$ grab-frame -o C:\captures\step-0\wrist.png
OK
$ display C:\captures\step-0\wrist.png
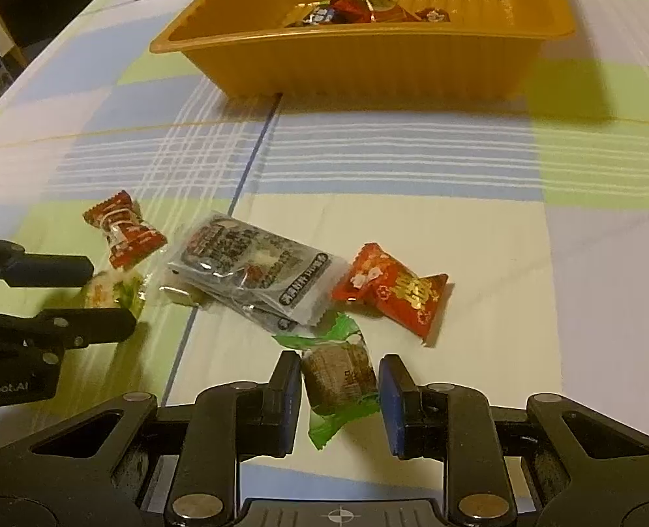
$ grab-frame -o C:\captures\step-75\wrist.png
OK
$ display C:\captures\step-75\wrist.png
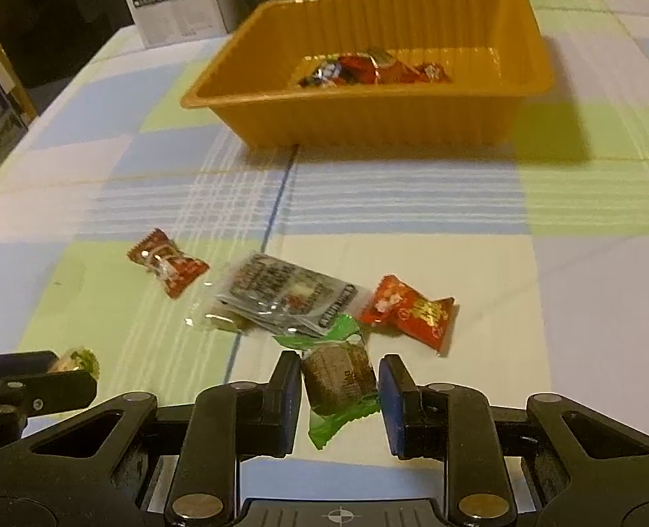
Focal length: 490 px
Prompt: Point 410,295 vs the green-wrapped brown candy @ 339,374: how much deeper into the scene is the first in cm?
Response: Just about 11.4 cm.

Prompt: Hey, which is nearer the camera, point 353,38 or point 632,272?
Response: The closer one is point 632,272.

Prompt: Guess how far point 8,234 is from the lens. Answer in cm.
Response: Roughly 39.7 cm from the viewpoint.

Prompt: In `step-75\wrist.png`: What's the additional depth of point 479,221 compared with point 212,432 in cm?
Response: About 21.6 cm further away.

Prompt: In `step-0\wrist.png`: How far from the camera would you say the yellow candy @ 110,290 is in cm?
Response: That's 24.6 cm.

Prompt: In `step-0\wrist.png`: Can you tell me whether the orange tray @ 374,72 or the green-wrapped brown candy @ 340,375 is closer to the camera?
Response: The green-wrapped brown candy is in front.

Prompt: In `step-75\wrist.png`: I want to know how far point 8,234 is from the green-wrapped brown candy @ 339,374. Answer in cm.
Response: Approximately 40.9 cm.

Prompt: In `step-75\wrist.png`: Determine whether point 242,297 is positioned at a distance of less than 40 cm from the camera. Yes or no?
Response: yes

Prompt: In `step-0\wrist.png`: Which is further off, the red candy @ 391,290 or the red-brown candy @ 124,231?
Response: I'd go with the red-brown candy.

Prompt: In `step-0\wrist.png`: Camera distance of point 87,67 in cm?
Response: Looks like 45.1 cm.

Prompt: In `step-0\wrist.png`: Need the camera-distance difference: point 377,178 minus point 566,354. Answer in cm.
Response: By about 8.2 cm.

